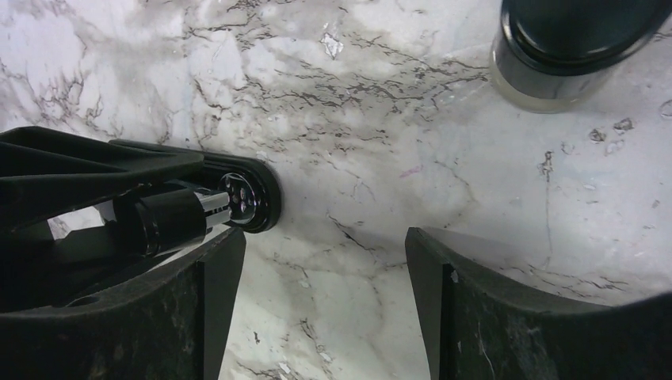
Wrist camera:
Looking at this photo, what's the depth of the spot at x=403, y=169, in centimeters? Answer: About 14.8 cm
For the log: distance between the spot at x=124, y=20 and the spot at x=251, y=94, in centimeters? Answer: About 11.5 cm
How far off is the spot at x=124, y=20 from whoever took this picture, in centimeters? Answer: About 21.8 cm
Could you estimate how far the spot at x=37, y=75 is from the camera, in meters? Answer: About 0.292 m
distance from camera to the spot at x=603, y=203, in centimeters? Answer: About 11.5 cm
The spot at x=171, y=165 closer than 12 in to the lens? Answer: Yes
